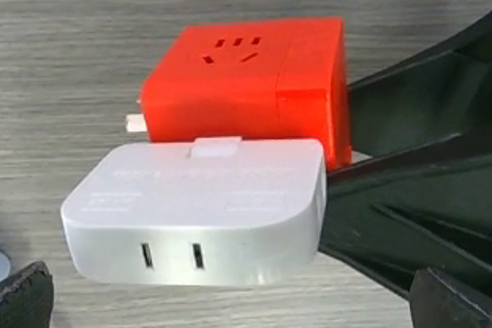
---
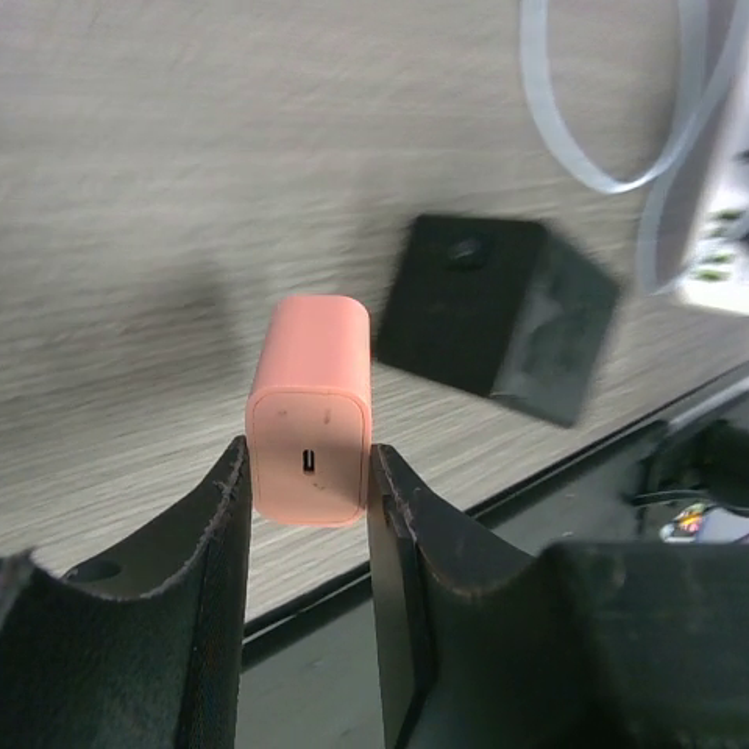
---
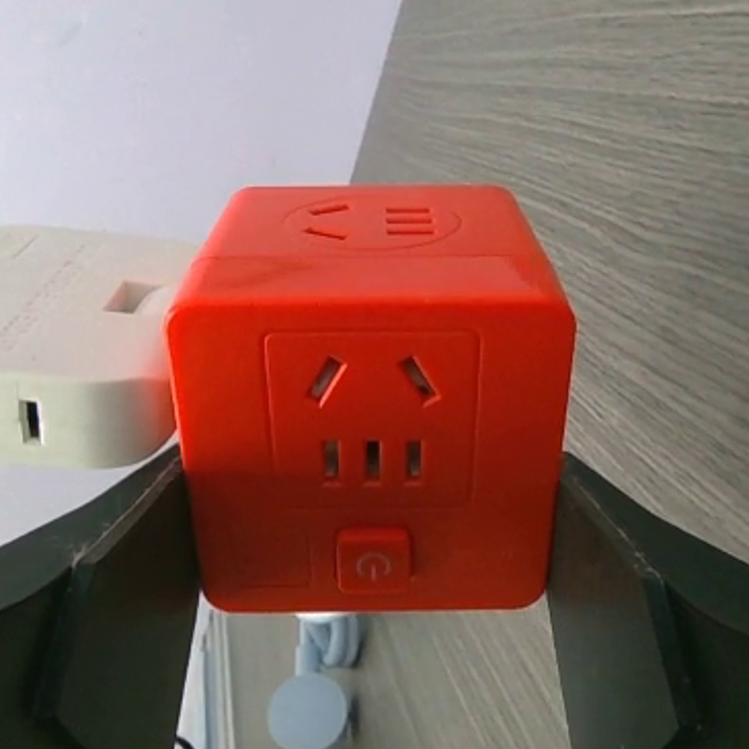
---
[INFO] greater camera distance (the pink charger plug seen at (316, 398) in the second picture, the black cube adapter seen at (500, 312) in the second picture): black cube adapter
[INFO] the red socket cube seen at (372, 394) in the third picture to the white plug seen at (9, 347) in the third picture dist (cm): 5.8
